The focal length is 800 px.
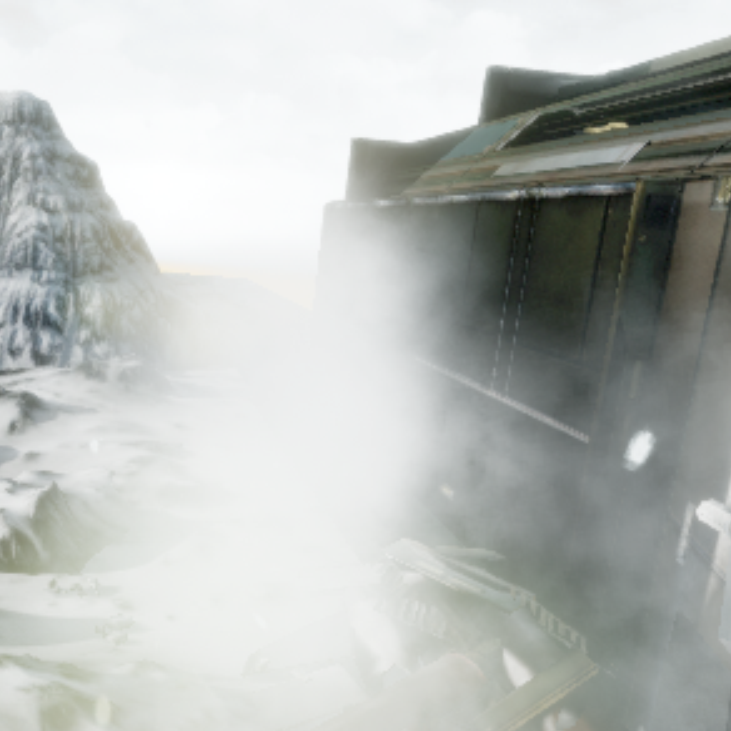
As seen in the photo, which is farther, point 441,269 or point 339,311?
point 339,311

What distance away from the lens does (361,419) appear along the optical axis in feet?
30.0

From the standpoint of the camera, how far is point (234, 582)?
5.78 metres

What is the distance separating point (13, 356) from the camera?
1220cm

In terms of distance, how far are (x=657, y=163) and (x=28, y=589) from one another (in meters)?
4.89

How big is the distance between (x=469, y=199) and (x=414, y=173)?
321cm

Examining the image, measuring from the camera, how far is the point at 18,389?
405 inches

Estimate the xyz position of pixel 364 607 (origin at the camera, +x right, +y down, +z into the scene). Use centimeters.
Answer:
(-3, 153, 511)

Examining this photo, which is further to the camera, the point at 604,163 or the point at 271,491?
the point at 271,491

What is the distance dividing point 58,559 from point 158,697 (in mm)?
2100

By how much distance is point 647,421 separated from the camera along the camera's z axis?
4.91 m

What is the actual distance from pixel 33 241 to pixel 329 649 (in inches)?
431

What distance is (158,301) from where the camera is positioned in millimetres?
14503

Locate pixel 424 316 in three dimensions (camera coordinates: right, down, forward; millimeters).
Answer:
(481, -439, 7573)

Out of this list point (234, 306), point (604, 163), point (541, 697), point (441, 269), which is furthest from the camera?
point (234, 306)

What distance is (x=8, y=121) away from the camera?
14.6 metres

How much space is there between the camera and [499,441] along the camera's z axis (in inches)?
237

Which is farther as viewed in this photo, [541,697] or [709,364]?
[541,697]

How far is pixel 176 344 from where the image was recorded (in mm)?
14041

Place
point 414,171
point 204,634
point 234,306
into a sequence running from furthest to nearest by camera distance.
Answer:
1. point 234,306
2. point 414,171
3. point 204,634

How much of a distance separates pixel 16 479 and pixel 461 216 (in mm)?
4699

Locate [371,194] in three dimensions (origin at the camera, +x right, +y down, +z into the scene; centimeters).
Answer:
(1, -222, 1069)

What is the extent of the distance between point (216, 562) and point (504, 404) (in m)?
2.44
